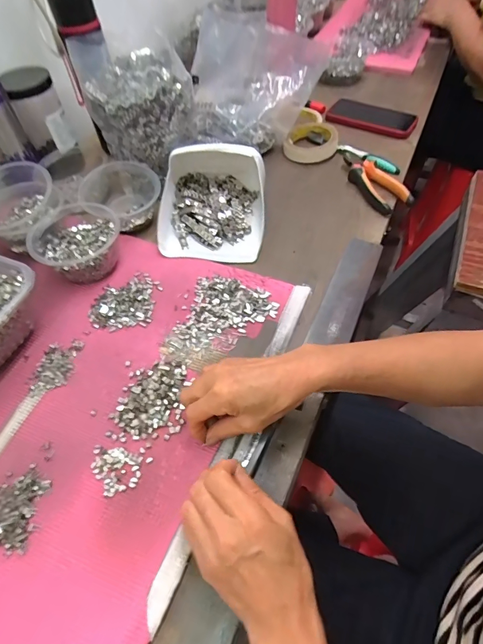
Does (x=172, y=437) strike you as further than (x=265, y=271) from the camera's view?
No

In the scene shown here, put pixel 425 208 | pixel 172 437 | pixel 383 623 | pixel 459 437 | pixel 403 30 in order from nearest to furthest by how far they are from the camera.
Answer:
pixel 172 437, pixel 383 623, pixel 459 437, pixel 403 30, pixel 425 208

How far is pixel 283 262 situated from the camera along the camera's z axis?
53.7 centimetres

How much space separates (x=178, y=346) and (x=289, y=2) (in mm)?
809

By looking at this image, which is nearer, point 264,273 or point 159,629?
point 159,629

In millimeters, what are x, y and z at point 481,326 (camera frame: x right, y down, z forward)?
(378, 7, 592)

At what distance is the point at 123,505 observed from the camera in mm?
354

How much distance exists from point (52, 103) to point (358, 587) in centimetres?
83.9

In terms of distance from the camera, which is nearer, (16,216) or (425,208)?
(16,216)

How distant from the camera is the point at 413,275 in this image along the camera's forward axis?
0.893 m

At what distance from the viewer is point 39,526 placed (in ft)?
1.138

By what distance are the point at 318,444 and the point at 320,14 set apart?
109.6 centimetres

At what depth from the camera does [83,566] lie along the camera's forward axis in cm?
32.9

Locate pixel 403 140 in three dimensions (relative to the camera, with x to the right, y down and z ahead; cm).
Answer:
(30.4, -34.0, 70.6)

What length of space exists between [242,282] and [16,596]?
1.278 feet

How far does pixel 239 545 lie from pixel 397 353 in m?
0.216

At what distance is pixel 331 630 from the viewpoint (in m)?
0.430

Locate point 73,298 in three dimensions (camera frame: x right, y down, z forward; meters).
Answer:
(-0.224, -0.031, 0.503)

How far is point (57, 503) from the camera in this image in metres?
0.356

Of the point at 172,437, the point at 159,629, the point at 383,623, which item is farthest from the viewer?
the point at 383,623

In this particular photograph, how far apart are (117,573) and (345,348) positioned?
0.285 meters

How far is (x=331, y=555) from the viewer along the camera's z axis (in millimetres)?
496

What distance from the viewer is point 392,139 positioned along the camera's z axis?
71.6 centimetres
